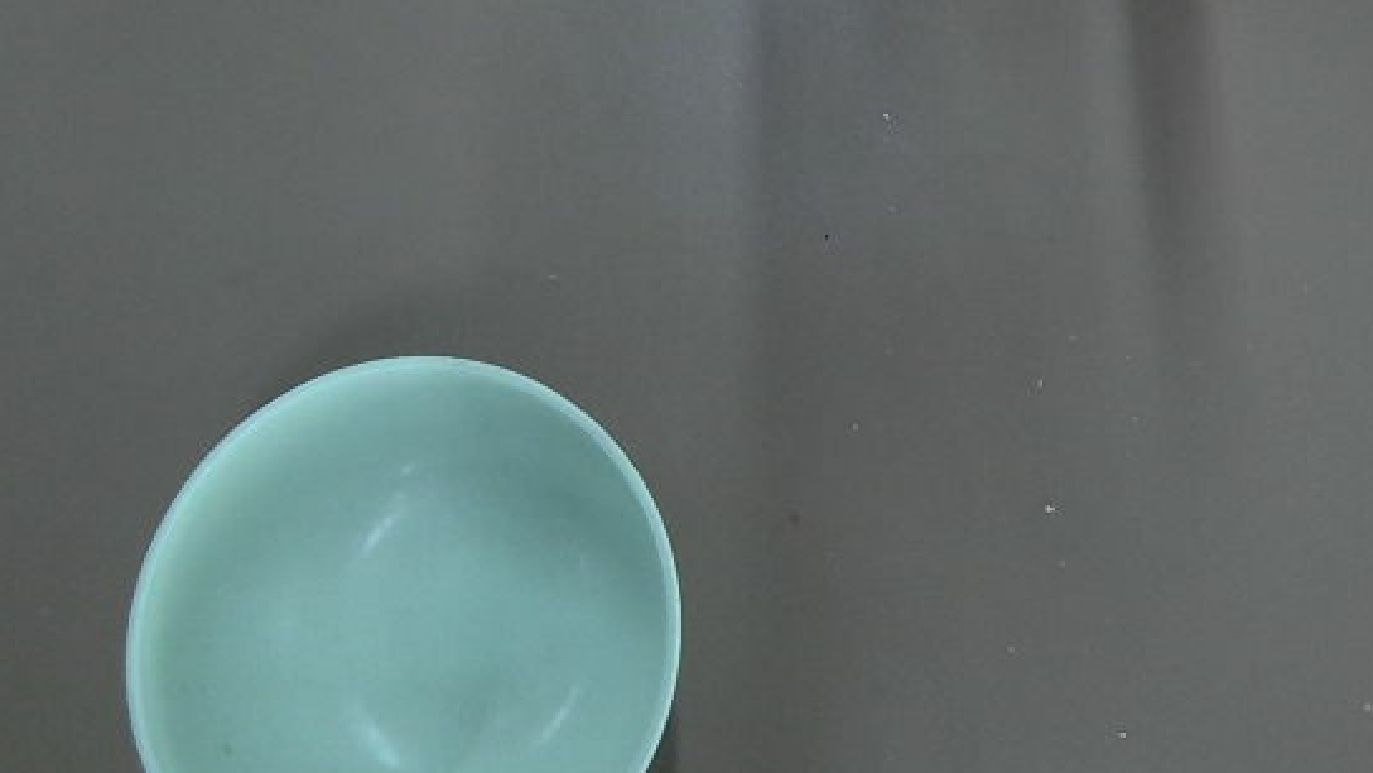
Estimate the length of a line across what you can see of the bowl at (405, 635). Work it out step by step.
Real size ≈ 13.5 cm
Opposite edges: (129, 618), (680, 618)
Size in the image = 680 - 129 = 551 px
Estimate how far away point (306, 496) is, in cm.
31.8
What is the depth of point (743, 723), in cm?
33.0
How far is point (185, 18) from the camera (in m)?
0.38
